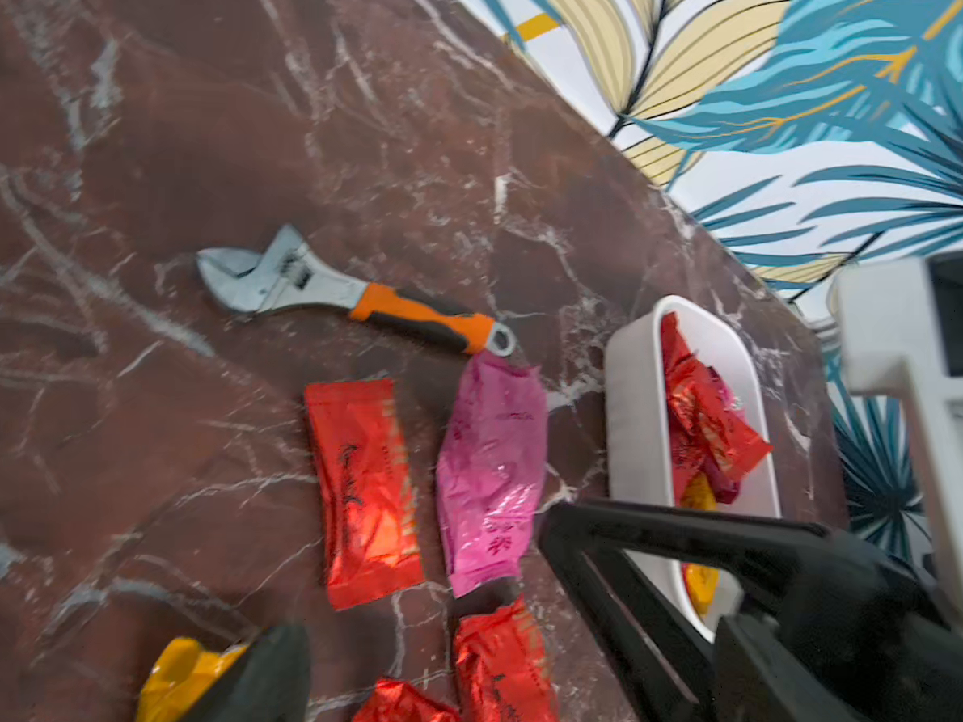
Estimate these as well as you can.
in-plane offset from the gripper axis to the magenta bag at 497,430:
0.7cm to the left, 10.7cm down.
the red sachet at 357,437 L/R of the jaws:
Left.
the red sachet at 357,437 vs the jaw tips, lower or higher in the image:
Higher.
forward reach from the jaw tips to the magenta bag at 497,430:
20.2cm.
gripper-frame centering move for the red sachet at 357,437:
8.2cm to the left, 9.4cm down.
